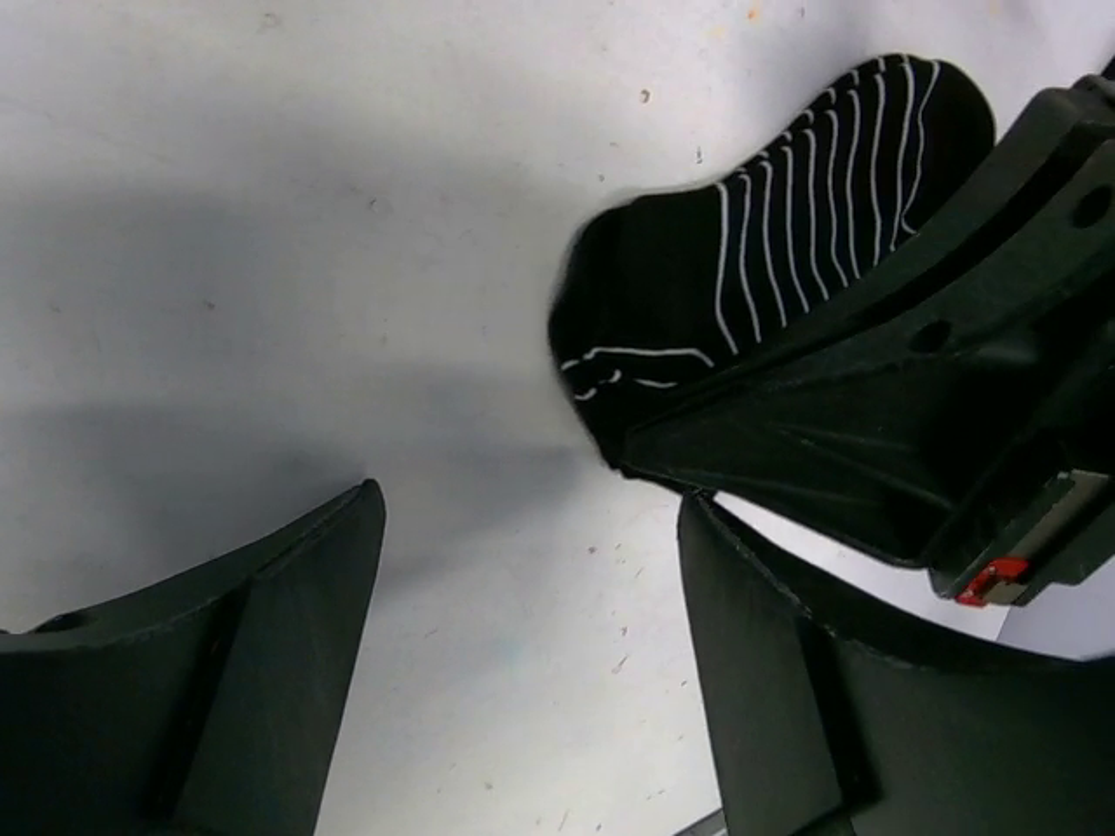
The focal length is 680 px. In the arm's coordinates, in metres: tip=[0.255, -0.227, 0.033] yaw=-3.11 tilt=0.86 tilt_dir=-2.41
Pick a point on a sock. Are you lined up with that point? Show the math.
Sock: pixel (683, 279)
Going straight down, the gripper lands at: (462, 465)
Gap right in the picture ≈ 0.068 m
Gap up in the picture ≈ 0.040 m
Picture right, in the arm's axes = (cos(yaw), sin(yaw)) = (cos(-3.11), sin(-3.11)) = (-1.000, -0.032)
Picture up, in the arm's axes = (-sin(yaw), cos(yaw)) = (0.032, -1.000)
Move = gap right × picture right + gap up × picture up = 0.068 × (-1.000, -0.032) + 0.040 × (0.032, -1.000) = (-0.067, -0.042) m
Goal = tip + move = (0.255, -0.227) + (-0.067, -0.042) = (0.188, -0.269) m
Length of the move = √((-0.067)² + (-0.042)²) = 0.079 m
Lined up (within 0.02 m)? 0.079 ≥ 0.02, so no
